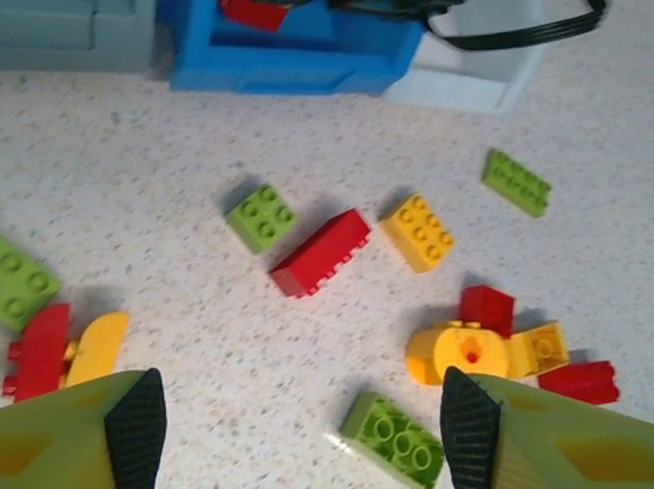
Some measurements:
**Question:** Would a gripper moving from the yellow square brick located at (421, 233) to the long red brick located at (321, 255) need to go rightward in the frame?
**Answer:** No.

**Question:** Suppose a toss meant for the yellow square brick located at (421, 233) hit the long red brick located at (321, 255) instead. Did it go wide to the right or left of the target, as seen by the camera?
**Answer:** Left.

**Question:** Seen through the front of a slide of this image, which side holds the small white tray located at (487, 73), left or right?
**Answer:** Right.

